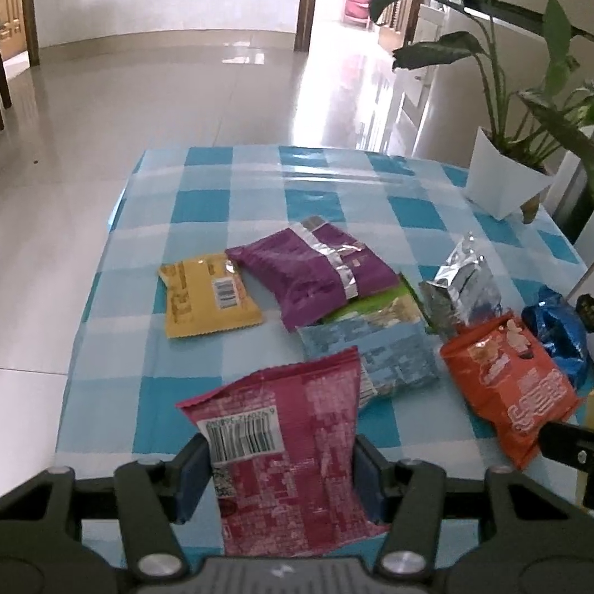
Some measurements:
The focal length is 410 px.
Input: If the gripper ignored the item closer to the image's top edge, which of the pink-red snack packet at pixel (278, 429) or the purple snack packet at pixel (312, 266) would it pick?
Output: the pink-red snack packet
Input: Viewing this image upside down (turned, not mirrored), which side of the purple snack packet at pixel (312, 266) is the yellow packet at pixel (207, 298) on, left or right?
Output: right
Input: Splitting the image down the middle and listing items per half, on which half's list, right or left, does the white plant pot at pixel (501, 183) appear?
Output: right
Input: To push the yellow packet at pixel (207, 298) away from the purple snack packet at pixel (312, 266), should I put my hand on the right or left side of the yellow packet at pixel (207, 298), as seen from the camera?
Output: right
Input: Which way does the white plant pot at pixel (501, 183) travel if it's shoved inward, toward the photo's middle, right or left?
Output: left
